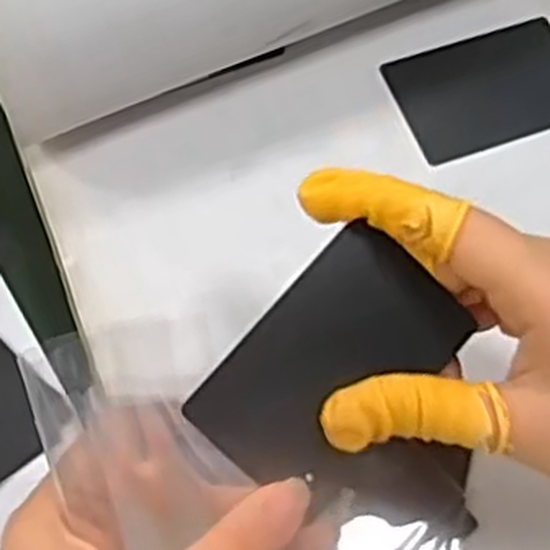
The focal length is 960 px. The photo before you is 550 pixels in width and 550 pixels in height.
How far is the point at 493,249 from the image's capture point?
279 mm

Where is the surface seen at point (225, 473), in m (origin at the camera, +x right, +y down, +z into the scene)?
(-0.015, 0.061, 0.292)

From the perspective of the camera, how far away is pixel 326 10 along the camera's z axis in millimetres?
378

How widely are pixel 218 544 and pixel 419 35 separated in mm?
258

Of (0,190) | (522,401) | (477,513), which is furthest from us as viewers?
(0,190)

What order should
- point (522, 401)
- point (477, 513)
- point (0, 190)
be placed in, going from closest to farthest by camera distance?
point (522, 401), point (477, 513), point (0, 190)

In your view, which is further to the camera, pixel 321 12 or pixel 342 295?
pixel 321 12

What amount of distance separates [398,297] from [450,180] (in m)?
0.124

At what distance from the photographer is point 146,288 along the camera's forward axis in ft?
1.226

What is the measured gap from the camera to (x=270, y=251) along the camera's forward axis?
0.381 metres

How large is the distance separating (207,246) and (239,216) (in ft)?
0.060

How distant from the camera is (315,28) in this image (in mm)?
381

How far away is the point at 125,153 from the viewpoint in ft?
1.302

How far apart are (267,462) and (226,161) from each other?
14.9cm

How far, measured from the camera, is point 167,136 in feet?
1.313

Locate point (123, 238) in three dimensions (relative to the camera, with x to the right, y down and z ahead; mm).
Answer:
(-61, -15, 381)

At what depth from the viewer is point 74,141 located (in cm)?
39.7

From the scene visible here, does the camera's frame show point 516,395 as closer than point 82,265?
Yes

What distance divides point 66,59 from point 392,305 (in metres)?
0.149

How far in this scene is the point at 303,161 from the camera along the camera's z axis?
0.397m

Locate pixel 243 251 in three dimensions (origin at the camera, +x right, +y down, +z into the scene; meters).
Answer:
(-0.013, -0.009, 0.382)

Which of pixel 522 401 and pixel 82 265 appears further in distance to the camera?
pixel 82 265

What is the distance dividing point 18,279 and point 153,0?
0.448 feet
